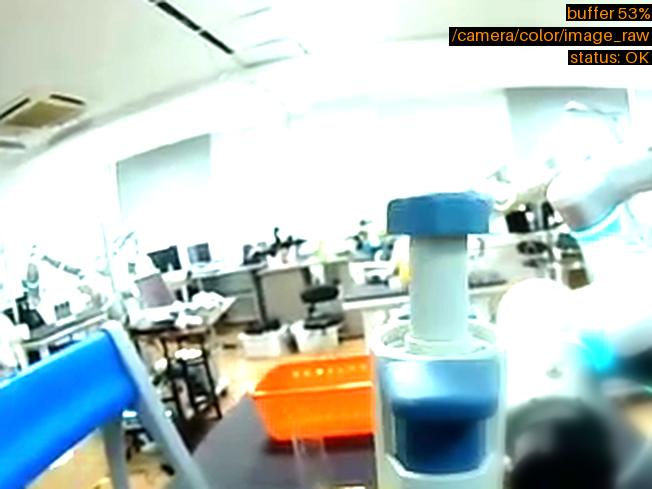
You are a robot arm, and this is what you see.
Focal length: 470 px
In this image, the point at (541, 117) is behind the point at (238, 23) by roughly 201 cm.
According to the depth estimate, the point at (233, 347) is 467 cm from the camera.
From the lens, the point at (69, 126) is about 427 cm away.
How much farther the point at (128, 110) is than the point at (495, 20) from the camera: 81 cm.
